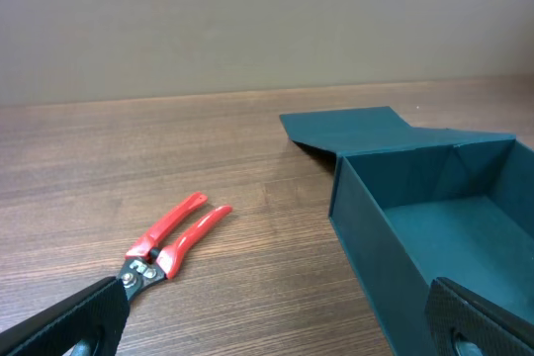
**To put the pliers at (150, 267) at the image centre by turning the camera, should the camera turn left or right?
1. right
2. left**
2

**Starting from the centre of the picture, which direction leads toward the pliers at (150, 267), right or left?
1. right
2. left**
2

